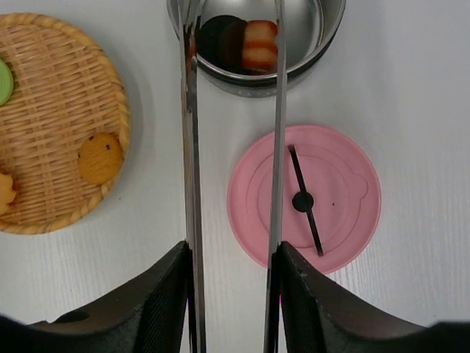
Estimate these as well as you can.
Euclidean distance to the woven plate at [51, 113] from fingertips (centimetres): 23.4
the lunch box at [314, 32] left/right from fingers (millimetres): right: 63
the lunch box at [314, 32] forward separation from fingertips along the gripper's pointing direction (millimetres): 203
